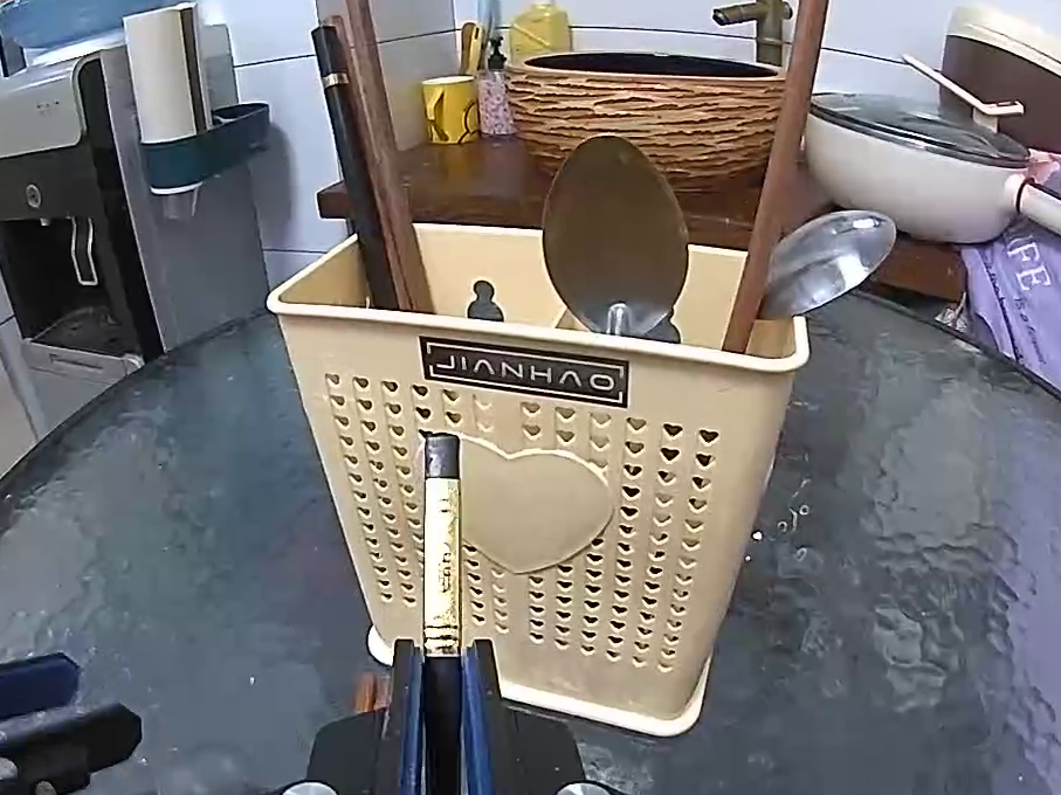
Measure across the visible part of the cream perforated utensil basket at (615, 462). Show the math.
Physical size ~ 13.3 cm
Edge pixels: (294, 375), (755, 514)
Apparent size = sqrt((755 - 294)**2 + (514 - 375)**2) = 481 px
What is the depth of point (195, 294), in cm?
96.3
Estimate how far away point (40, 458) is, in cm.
43.5
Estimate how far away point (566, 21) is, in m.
1.000
